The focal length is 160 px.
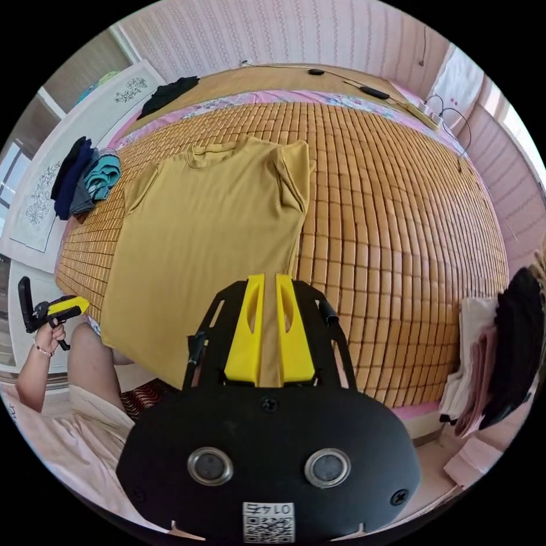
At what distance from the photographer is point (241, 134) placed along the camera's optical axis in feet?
1.384

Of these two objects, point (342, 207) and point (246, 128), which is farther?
point (246, 128)

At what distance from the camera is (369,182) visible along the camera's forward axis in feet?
1.090

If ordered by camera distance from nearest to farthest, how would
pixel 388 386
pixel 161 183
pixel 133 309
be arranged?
pixel 388 386, pixel 133 309, pixel 161 183

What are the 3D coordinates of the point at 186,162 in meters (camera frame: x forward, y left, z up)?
(0.424, 0.282, 0.362)

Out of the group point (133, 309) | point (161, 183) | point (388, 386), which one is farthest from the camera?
point (161, 183)

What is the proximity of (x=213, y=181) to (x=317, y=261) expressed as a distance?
0.338 meters

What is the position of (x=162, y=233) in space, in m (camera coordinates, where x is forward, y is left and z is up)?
(0.364, 0.286, 0.105)

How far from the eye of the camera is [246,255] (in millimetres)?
321

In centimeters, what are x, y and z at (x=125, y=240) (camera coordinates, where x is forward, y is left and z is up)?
(38.1, 45.7, 10.2)

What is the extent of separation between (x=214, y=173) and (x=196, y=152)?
0.529 ft

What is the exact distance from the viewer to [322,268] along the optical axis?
0.299 meters

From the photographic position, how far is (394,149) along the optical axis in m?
0.353

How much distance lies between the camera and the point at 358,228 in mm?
308

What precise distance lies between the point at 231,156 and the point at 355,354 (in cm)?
57.1

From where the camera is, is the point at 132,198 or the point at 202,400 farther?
the point at 132,198

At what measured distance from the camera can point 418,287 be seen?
26.7cm

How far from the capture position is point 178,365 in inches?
11.19

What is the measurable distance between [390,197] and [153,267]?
0.605 meters

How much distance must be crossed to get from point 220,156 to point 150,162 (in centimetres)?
35.9

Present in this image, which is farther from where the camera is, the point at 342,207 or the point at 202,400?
the point at 342,207

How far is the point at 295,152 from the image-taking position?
0.374 meters

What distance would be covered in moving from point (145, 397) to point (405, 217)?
3.043 feet
